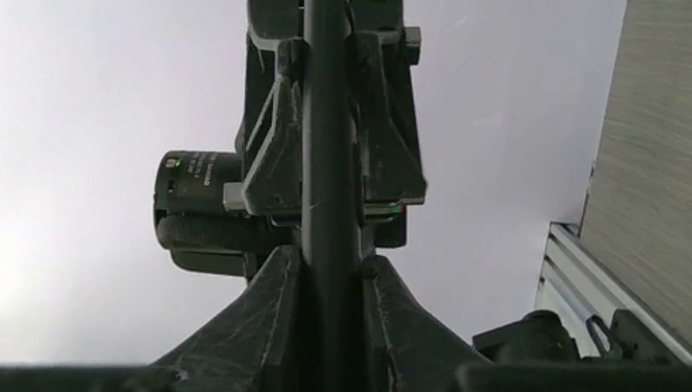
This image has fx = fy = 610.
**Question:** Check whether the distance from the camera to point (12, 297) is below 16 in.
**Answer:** nope

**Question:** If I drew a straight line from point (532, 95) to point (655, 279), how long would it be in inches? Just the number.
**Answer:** 11

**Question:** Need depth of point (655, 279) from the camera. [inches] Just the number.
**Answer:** 20

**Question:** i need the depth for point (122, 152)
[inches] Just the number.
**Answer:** 29

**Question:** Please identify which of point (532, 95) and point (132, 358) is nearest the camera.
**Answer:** point (532, 95)

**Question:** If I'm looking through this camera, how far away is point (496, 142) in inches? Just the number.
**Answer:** 28

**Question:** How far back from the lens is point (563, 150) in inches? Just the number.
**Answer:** 28

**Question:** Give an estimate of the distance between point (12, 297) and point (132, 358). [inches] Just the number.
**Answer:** 7

